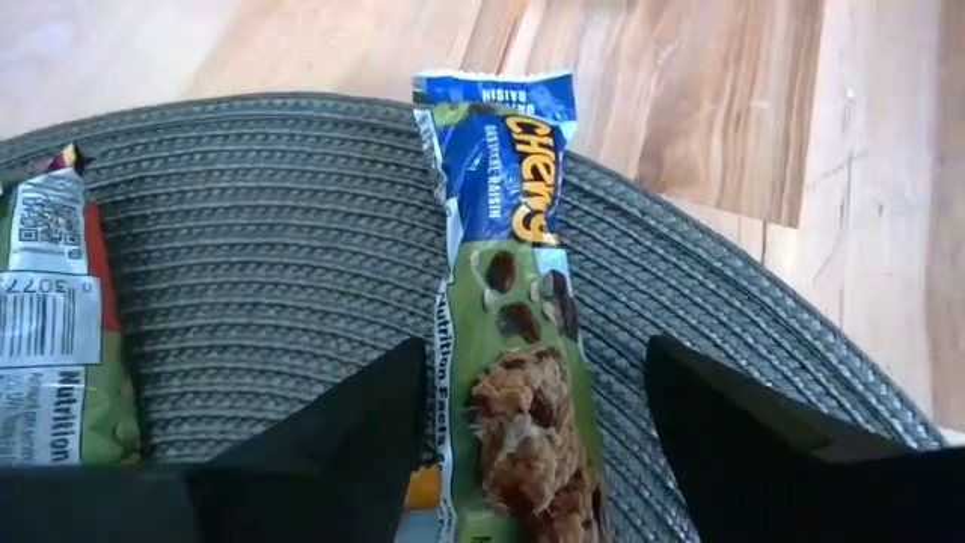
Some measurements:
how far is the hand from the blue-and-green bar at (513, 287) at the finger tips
I estimate 0.8 in.
